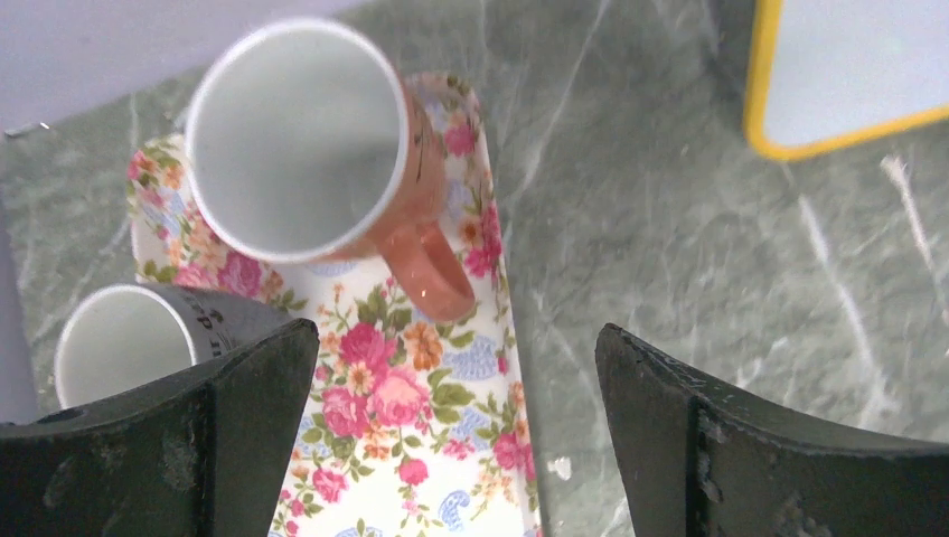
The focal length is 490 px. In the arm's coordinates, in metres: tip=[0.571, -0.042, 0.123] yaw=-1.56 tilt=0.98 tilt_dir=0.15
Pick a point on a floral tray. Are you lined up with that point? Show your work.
Floral tray: at (413, 458)
Where the gripper would land if lowered straight down: (498, 321)
Offset right in the picture ≈ -0.047 m
Offset up in the picture ≈ -0.072 m
Picture right, in the arm's axes = (cos(yaw), sin(yaw)) = (cos(-1.56), sin(-1.56)) = (0.011, -1.000)
Picture up, in the arm's axes = (-sin(yaw), cos(yaw)) = (1.000, 0.011)
Move = offset right × picture right + offset up × picture up = -0.047 × (0.011, -1.000) + (-0.072) × (1.000, 0.011) = (-0.073, 0.046) m
Goal = tip + move = (0.571, -0.042) + (-0.073, 0.046) = (0.498, 0.004) m
Distance to move = √((-0.073)² + 0.046²) = 0.086 m
Lined up (within 0.02 m)? 0.086 ≥ 0.02, so no
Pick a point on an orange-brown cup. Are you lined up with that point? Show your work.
Orange-brown cup: at (315, 150)
Where the gripper would land if lowered straight down: (498, 321)
Offset right in the picture ≈ -0.072 m
Offset up in the picture ≈ 0.074 m
Picture right, in the arm's axes = (cos(yaw), sin(yaw)) = (cos(-1.56), sin(-1.56)) = (0.011, -1.000)
Picture up, in the arm's axes = (-sin(yaw), cos(yaw)) = (1.000, 0.011)
Move = offset right × picture right + offset up × picture up = -0.072 × (0.011, -1.000) + 0.074 × (1.000, 0.011) = (0.073, 0.073) m
Goal = tip + move = (0.571, -0.042) + (0.073, 0.073) = (0.644, 0.031) m
Distance to move = √(0.073² + 0.073²) = 0.103 m
Lined up (within 0.02 m)? 0.103 ≥ 0.02, so no
